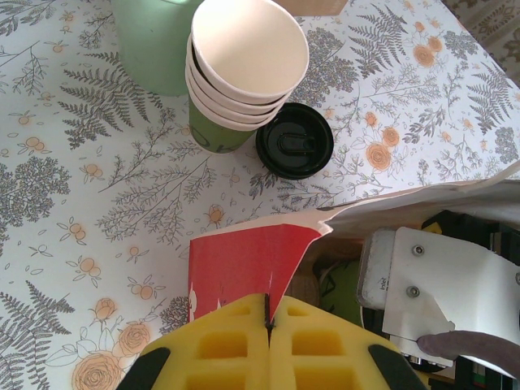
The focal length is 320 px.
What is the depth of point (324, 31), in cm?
46.2
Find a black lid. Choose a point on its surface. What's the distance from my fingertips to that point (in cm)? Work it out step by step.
Where the fingertips would meet: at (268, 311), depth: about 9.4 cm
Black lid: at (295, 144), depth: about 38.1 cm
Forward = object depth - fingertip depth = 38.1 - 9.4 = 28.7 cm
Right of the fingertips: about 3.7 cm
Down from the fingertips: about -9.6 cm
Total distance = sqrt(forward^2 + right^2 + down^2) = sqrt(28.7^2 + 3.7^2 + (-9.6)^2) = 30.5 cm
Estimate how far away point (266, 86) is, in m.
0.224
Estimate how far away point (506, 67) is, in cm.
62.5
